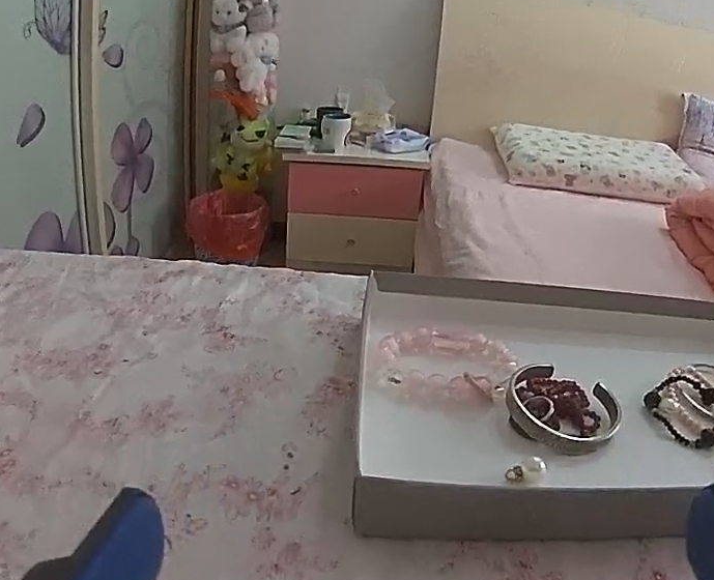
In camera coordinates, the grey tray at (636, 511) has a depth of 9.7in.
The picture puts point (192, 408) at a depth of 13.2in.
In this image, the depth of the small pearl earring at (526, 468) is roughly 11.7in.
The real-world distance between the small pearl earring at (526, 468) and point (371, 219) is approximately 69.8in.
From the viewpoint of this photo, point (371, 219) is 80.3in away.
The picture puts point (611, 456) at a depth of 12.3in.
